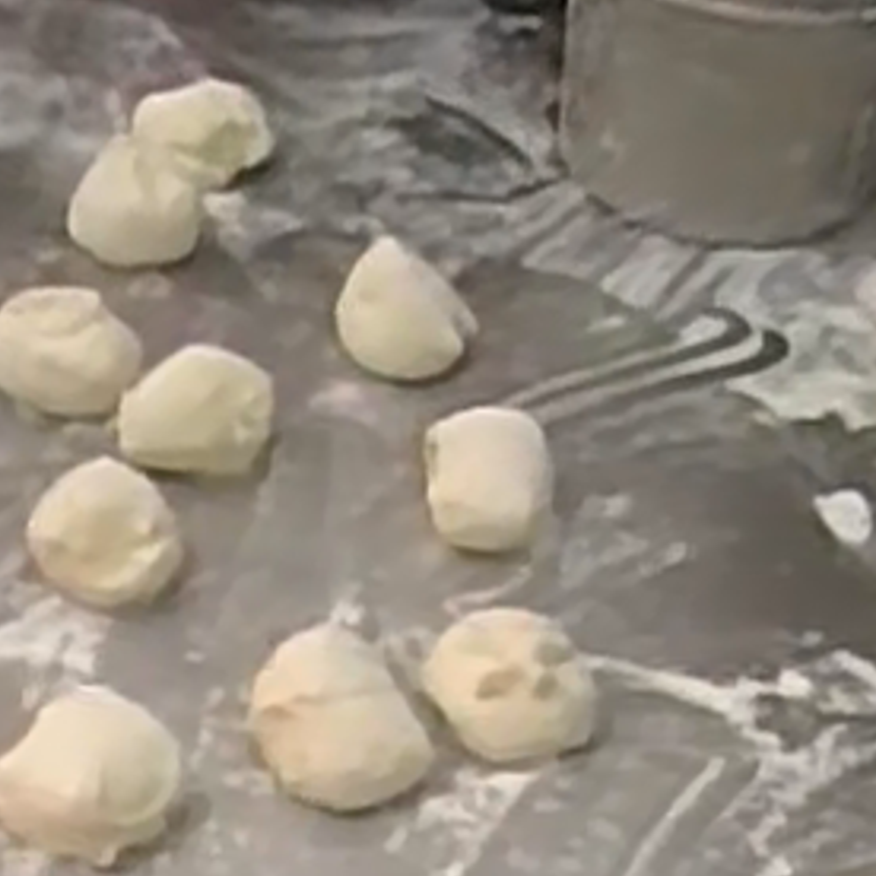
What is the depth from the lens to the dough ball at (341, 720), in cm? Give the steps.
Edges: (281, 641), (386, 807)
Actual size across the line of sight ~ 5.9 cm
Apparent size = sqrt((386 - 281)**2 + (807 - 641)**2) = 196 px
Focal length ~ 2270 px
Depth = focal length * actual size / apparent size = 2270 * 5.9 / 196 = 68.3 cm
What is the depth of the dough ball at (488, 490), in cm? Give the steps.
Edges: (488, 406), (488, 557)
Actual size across the line of sight ~ 5.1 cm
Apparent size = 557 - 406 = 151 px
Depth = focal length * actual size / apparent size = 2270 * 5.1 / 151 = 76.7 cm
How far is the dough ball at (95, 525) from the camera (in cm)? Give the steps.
Edges: (25, 534), (183, 535)
Actual size across the line of sight ~ 5.1 cm
Apparent size = sqrt((183 - 25)**2 + (535 - 534)**2) = 158 px
Depth = focal length * actual size / apparent size = 2270 * 5.1 / 158 = 73.3 cm
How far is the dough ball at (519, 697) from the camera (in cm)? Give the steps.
Edges: (420, 688), (597, 688)
Actual size across the line of sight ~ 5.5 cm
Apparent size = 597 - 420 = 177 px
Depth = focal length * actual size / apparent size = 2270 * 5.5 / 177 = 70.5 cm
